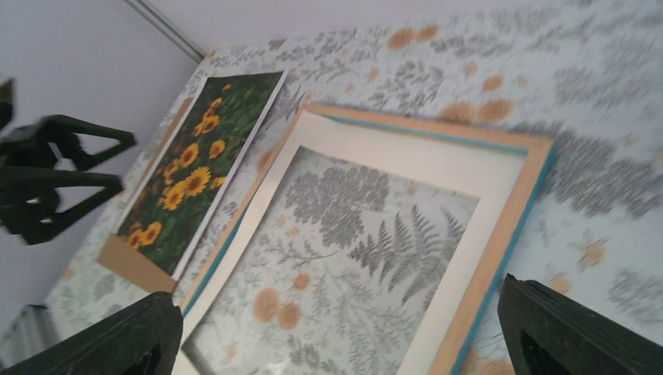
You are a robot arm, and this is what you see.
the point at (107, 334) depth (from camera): 67 millimetres.
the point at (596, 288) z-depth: 240 millimetres.
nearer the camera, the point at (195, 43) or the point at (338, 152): The point at (338, 152).
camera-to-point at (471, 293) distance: 265 millimetres.
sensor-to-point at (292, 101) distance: 559 millimetres.
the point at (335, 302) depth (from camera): 347 millimetres.
